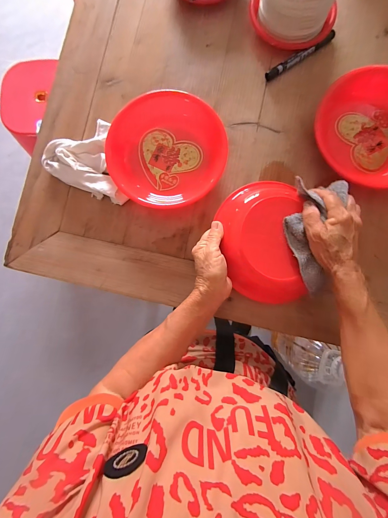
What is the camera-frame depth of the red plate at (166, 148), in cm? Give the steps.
Edge pixels: (104, 148), (228, 148)
True size parallel to the image plane ≈ 20.4 cm
Apparent size = 228 - 104 = 124 px
Focal length ≈ 250 px
Depth = focal length · true size / apparent size = 250 · 20.4 / 124 = 41.1 cm
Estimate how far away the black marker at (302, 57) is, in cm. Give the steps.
Edge pixels: (265, 78), (335, 34)
True size parallel to the image plane ≈ 14.2 cm
Apparent size = √((335 - 265)² + (78 - 34)²) = 83 px
Depth = focal length · true size / apparent size = 250 · 14.2 / 83 = 42.8 cm
